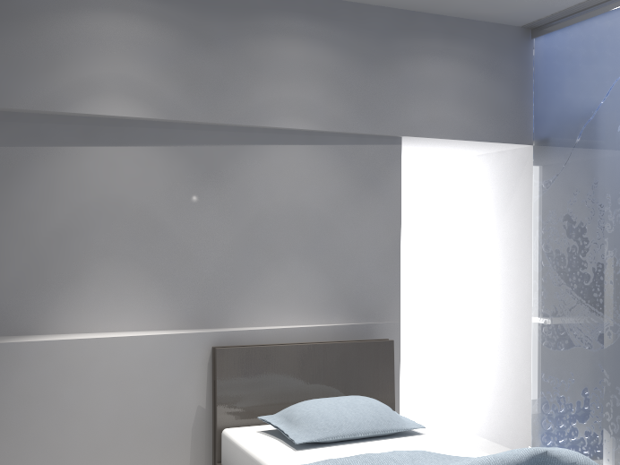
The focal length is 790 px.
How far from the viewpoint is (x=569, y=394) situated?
4722 millimetres

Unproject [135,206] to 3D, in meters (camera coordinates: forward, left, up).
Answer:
(4.13, 0.90, 0.13)

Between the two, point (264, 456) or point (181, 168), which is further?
point (181, 168)

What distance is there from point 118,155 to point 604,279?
275 centimetres

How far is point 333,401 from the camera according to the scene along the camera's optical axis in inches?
154

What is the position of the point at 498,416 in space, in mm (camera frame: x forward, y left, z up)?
(5404, -1287, -1254)

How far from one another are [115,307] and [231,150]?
1044mm

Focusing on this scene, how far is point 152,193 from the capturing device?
164 inches

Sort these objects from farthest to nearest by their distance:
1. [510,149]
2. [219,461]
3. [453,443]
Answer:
1. [510,149]
2. [219,461]
3. [453,443]

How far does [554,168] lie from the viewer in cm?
488

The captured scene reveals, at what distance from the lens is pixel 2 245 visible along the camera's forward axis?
3.88 m

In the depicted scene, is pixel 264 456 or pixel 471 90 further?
pixel 471 90

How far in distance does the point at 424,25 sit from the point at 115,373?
2.68m

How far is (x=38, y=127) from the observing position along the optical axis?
3.95 metres

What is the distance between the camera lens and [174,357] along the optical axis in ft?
13.2

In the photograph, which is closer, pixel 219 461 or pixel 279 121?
pixel 219 461

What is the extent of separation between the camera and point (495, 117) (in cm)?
497

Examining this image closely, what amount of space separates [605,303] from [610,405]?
1.86 ft

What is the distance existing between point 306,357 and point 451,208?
87.4 inches

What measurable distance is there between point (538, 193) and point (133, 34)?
8.66ft

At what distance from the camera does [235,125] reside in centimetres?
433

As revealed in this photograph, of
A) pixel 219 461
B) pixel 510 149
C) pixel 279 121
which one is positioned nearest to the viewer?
pixel 219 461

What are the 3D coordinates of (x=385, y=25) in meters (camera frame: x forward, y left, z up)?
(4.66, -0.44, 1.21)
